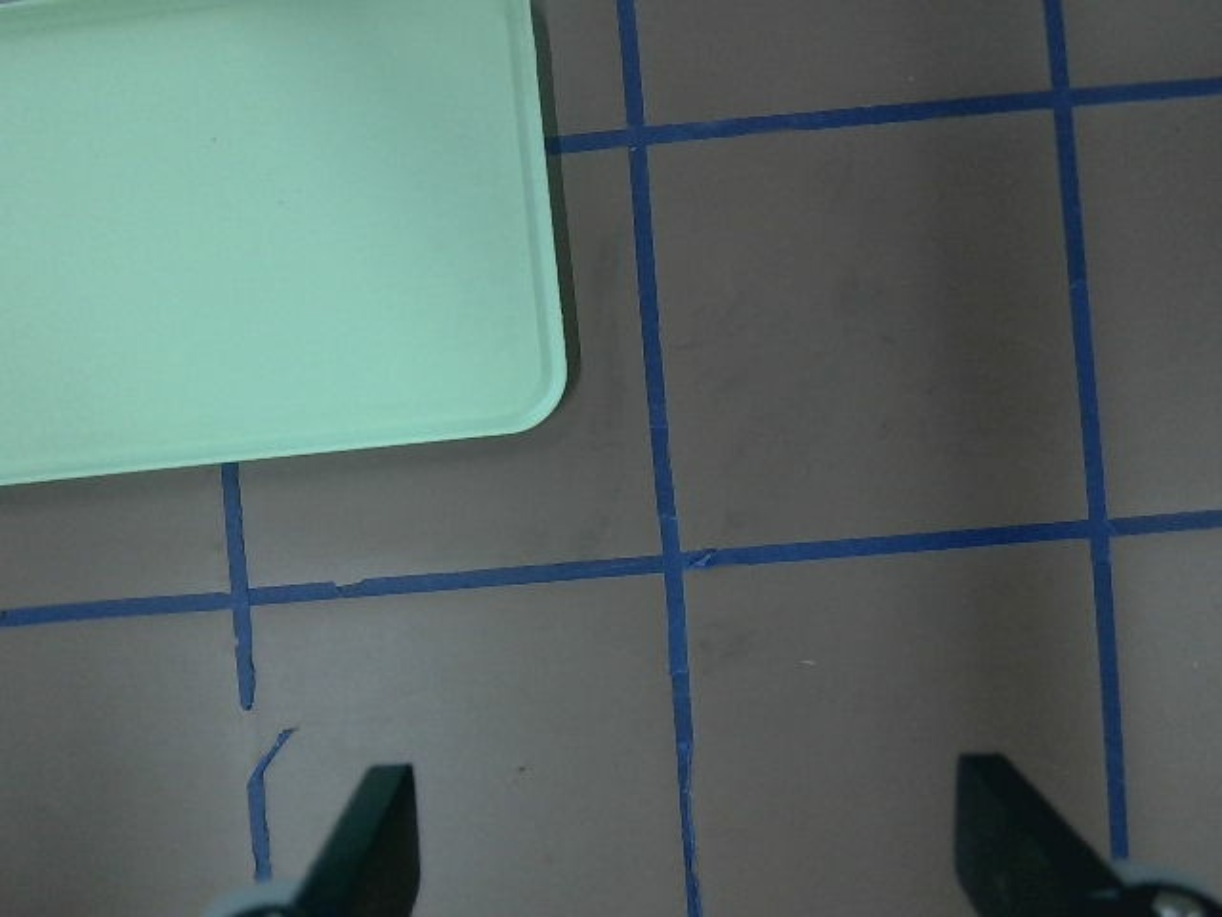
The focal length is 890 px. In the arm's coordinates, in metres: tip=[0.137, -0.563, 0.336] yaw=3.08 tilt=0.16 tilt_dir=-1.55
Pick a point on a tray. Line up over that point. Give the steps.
Tray: at (277, 247)
Spot straight below the gripper: (651, 598)
Gap right in the image ≈ -0.204 m
Gap up in the image ≈ 0.199 m
Image right, in the arm's axes = (cos(yaw), sin(yaw)) = (cos(3.08), sin(3.08)) = (-0.998, 0.062)
Image up, in the arm's axes = (-sin(yaw), cos(yaw)) = (-0.062, -0.998)
Move = gap right * image right + gap up * image up = -0.204 * (-0.998, 0.062) + 0.199 * (-0.062, -0.998) = (0.191, -0.211) m
Goal = tip + move = (0.137, -0.563) + (0.191, -0.211) = (0.328, -0.774) m
Distance to move = sqrt(0.191^2 + (-0.211)^2) = 0.285 m
Lined up before the move (within 0.02 m)? 0.285 >= 0.02, so no
